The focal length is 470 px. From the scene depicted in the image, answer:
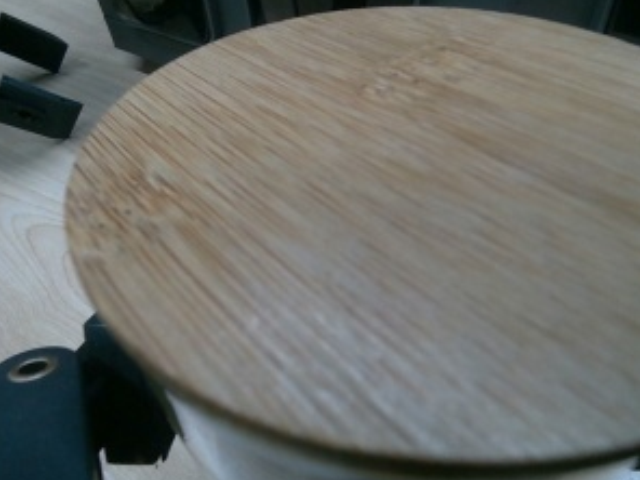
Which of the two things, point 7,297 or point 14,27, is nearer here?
point 7,297

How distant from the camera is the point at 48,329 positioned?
7.35 inches

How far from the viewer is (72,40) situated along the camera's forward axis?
1.192 ft

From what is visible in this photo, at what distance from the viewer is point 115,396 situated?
0.263 feet

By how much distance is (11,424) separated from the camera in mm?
63

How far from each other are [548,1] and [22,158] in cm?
26.8

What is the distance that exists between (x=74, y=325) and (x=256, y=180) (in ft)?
0.510

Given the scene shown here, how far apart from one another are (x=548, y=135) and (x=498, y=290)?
3.1 cm

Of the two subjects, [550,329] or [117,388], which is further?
[117,388]

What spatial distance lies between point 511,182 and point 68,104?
0.263m

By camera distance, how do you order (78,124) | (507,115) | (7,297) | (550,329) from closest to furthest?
(550,329)
(507,115)
(7,297)
(78,124)

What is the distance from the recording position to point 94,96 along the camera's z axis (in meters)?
0.304

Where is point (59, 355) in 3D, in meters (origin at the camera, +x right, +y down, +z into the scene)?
(-0.042, 0.019, 0.076)

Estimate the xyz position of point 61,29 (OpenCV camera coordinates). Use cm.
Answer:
(-20.8, -17.0, 37.7)

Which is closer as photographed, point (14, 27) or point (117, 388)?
point (117, 388)

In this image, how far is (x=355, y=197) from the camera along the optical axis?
62 mm

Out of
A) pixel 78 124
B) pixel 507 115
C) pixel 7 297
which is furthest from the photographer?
pixel 78 124

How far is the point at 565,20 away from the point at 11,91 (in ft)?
0.829

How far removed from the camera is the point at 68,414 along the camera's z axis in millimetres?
65

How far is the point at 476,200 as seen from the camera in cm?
6.1

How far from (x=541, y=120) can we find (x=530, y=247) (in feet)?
0.090

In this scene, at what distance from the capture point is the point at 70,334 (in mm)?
185

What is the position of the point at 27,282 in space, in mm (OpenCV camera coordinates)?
(-126, 18, 204)
